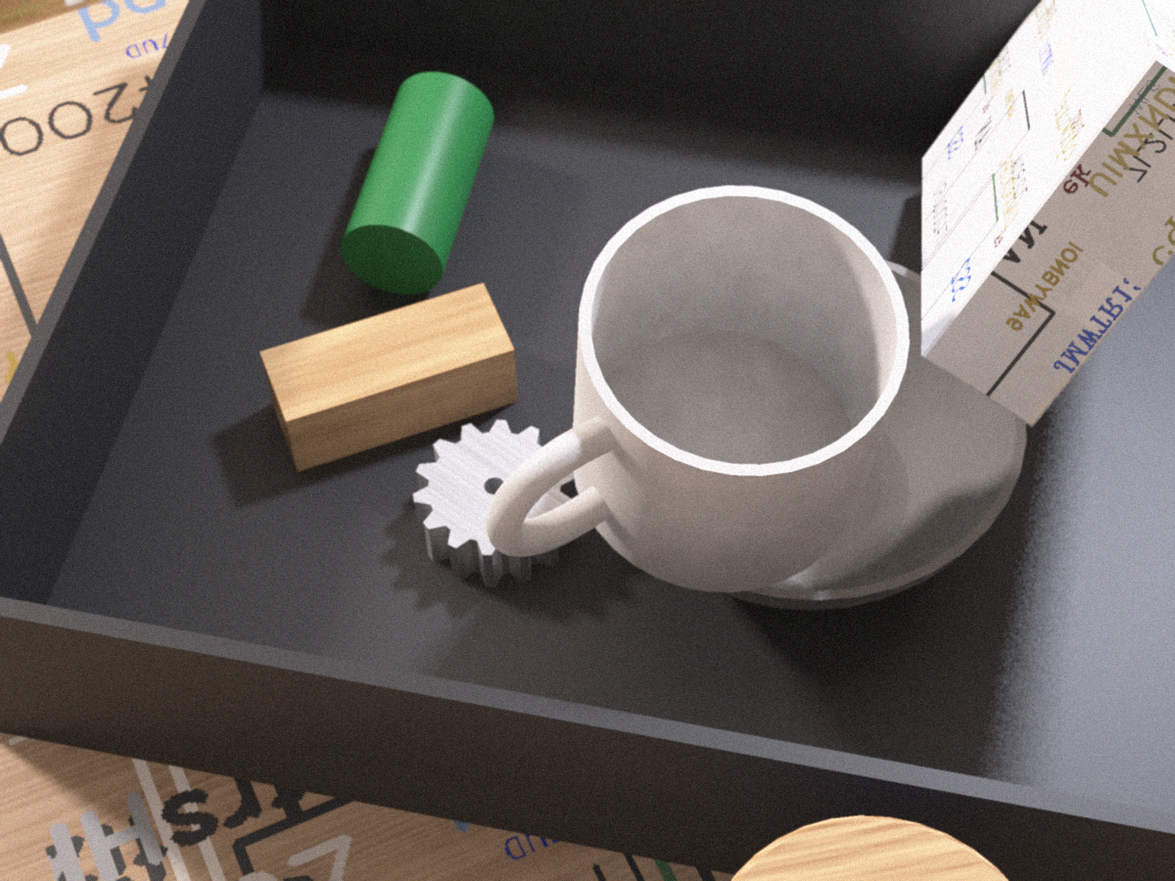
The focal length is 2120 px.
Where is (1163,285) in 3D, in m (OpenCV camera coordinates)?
(0.195, -0.053, 0.720)

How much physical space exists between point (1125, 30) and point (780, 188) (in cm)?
19.2

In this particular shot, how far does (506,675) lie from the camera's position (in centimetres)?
63.8

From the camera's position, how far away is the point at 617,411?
53.9 cm

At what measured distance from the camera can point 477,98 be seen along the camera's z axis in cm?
73.7

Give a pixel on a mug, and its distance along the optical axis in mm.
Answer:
[722, 378], 628 mm

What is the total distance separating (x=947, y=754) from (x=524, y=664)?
12.8 centimetres

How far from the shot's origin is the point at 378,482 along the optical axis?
26.77 inches

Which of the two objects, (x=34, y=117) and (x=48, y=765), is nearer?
(x=48, y=765)

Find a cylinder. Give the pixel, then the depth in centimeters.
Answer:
(418,184), 70.7 centimeters

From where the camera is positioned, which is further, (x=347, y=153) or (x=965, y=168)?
(x=347, y=153)

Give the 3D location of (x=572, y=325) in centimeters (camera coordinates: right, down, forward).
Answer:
(-0.5, -3.9, 71.5)

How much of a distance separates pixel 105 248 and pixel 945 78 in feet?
0.965

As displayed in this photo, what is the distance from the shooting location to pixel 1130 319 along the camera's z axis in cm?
71.1

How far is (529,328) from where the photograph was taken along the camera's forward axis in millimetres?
715

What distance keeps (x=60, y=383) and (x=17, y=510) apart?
0.042 meters

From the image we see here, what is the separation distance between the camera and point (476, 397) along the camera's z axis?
68.8 centimetres

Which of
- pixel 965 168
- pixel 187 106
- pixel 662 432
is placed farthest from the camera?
pixel 187 106

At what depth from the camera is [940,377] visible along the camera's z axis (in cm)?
67.1
